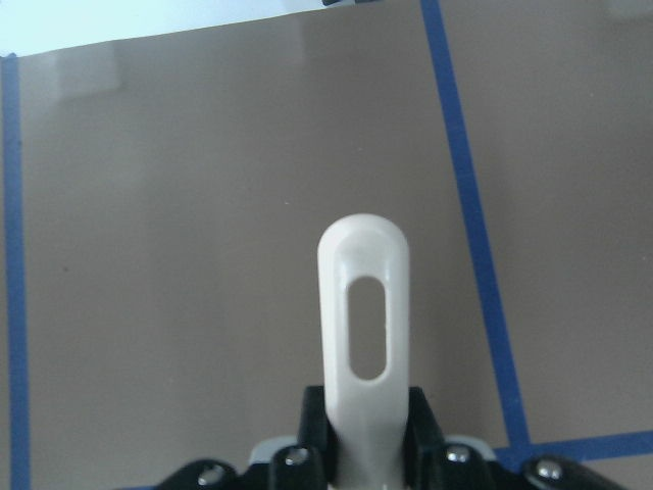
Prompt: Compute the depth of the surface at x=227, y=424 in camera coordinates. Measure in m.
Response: The depth is 0.223 metres.

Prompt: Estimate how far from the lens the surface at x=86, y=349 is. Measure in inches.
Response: Roughly 9.2 inches from the viewpoint.

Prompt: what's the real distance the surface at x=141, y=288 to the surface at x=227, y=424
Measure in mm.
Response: Just about 79 millimetres.

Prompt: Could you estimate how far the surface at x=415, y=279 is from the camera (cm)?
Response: About 22.8 centimetres from the camera.

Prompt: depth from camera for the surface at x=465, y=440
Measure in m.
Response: Approximately 0.121 metres.

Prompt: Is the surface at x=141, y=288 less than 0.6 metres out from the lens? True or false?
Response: True

